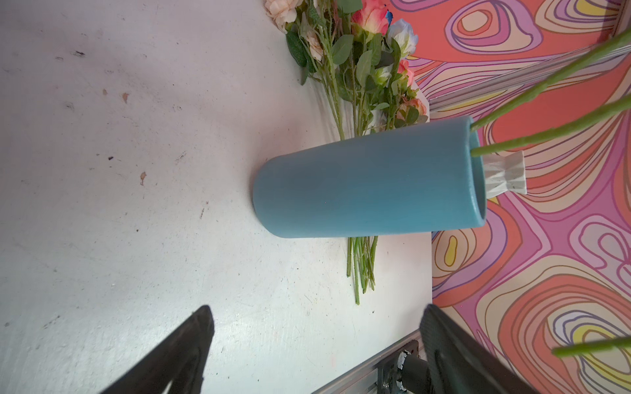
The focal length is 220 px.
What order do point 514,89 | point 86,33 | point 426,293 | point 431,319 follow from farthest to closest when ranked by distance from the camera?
point 514,89 → point 426,293 → point 86,33 → point 431,319

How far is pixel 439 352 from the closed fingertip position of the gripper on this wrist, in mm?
48

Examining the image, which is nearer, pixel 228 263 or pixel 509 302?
pixel 228 263

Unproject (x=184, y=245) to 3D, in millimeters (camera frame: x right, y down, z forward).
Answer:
(-124, 46, 207)

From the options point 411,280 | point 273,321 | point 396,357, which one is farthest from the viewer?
point 411,280

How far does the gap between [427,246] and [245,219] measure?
621 mm

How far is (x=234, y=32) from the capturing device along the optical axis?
26.1 centimetres

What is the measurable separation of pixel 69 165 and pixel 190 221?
9.0 centimetres

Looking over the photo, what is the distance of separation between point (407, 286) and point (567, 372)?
40.8 centimetres

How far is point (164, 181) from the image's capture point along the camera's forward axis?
19.9cm

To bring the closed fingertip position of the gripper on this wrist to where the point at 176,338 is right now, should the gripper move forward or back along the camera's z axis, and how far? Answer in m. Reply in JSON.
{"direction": "back", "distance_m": 0.022}

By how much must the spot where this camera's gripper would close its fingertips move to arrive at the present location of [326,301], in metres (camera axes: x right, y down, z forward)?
(0.015, 0.106, 0.247)

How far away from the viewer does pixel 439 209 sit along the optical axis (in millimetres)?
139

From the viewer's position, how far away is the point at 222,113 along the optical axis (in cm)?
24.3

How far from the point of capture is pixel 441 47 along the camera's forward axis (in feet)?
2.094

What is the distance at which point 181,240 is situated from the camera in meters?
0.205

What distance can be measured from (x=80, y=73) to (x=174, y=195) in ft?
0.345

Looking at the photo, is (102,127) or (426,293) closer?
(102,127)

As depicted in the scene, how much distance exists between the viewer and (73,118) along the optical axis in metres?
0.162

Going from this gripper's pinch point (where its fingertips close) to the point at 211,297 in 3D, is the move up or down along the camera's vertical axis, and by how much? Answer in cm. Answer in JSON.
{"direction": "down", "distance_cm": 4.8}

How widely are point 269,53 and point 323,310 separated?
0.354 m

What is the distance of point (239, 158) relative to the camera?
0.254 metres

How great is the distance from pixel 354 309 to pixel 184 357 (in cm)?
36.6

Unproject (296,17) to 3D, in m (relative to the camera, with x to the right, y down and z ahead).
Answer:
(-0.027, -0.224, 0.299)

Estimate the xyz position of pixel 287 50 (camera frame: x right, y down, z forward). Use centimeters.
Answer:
(-4.2, -19.6, 32.1)

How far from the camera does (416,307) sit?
23.48 inches

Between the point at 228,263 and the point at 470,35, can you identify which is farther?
the point at 470,35
